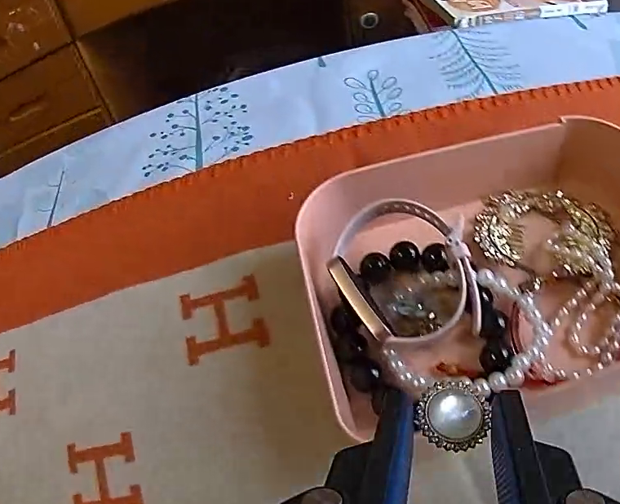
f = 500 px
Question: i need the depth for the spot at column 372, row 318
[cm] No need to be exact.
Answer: 20 cm

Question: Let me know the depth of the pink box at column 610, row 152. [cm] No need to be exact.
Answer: 22 cm

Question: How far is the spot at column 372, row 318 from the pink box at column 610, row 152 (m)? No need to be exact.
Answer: 0.15 m

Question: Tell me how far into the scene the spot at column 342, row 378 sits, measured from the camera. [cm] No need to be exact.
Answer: 22 cm

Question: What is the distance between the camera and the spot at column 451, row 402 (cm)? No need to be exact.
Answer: 12 cm

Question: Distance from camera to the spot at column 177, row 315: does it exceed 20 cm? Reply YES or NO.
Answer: YES

